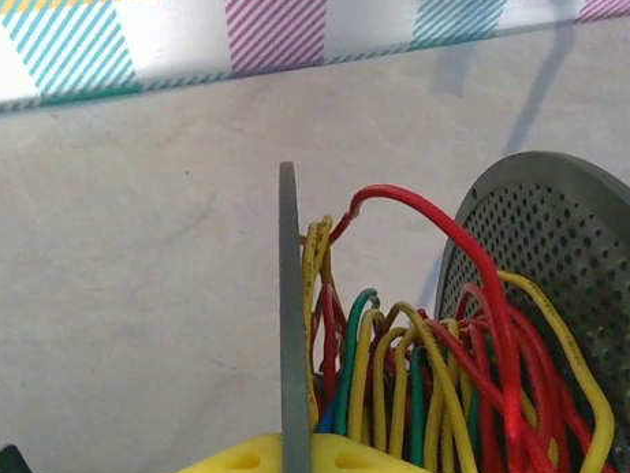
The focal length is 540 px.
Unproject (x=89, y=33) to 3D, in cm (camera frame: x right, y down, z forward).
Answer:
(-18.6, -16.7, 44.1)

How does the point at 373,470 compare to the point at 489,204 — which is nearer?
the point at 373,470

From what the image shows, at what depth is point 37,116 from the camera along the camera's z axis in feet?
1.514

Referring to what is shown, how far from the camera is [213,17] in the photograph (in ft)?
1.499

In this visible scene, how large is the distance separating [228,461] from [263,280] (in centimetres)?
32.2

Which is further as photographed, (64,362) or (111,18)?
(111,18)

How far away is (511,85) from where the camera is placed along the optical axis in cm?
50.8

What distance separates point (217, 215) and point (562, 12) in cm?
40.1

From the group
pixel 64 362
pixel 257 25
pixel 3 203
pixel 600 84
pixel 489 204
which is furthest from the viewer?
pixel 600 84

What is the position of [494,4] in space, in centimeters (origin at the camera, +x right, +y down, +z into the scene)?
(16.8, -21.7, 51.7)

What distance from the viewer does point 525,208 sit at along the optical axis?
14.0 cm

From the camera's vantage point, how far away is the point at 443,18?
0.517 meters

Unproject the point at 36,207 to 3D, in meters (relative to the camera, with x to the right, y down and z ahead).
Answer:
(-0.222, -0.023, 0.419)

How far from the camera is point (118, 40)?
0.452 metres

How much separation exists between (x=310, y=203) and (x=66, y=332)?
0.207m

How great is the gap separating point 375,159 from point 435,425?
35.7 centimetres

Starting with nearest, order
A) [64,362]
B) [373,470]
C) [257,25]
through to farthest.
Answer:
[373,470] < [64,362] < [257,25]

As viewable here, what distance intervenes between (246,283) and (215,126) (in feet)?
0.498

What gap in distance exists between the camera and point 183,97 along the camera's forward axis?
0.480m

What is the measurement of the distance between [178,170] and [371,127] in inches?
6.67

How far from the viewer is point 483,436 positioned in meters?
0.115

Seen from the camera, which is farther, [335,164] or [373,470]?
[335,164]

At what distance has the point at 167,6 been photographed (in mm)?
438
